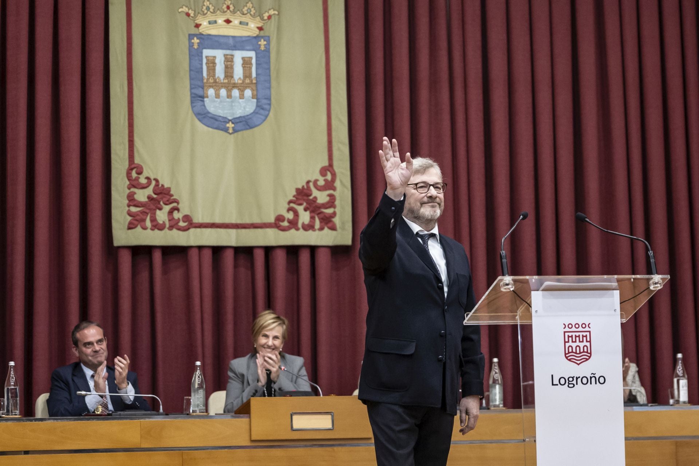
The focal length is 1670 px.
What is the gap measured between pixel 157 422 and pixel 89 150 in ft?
10.9

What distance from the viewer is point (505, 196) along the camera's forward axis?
10974 mm

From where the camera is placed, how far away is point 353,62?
1086cm

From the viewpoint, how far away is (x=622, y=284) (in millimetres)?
5285

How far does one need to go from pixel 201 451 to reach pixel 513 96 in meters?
4.72

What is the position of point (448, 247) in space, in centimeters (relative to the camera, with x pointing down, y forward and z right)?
(5, 599, 35)

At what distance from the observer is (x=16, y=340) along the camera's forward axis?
974cm

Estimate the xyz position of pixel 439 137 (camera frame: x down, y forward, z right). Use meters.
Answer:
(-0.63, 10.99, 0.59)

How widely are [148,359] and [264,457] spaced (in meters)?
3.14

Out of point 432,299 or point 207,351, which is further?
point 207,351

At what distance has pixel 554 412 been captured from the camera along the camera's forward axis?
4926mm

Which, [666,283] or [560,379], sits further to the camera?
[666,283]

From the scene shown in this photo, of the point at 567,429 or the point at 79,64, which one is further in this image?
the point at 79,64

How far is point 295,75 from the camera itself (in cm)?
1076

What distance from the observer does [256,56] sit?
35.3 ft

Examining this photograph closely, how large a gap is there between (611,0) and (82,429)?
19.0 ft

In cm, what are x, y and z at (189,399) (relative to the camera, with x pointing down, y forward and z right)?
(82, 823, -79)

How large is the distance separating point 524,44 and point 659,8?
1148 mm

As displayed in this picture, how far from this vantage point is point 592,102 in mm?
11278

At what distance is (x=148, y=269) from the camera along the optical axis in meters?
10.4

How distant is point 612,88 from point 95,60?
3498mm
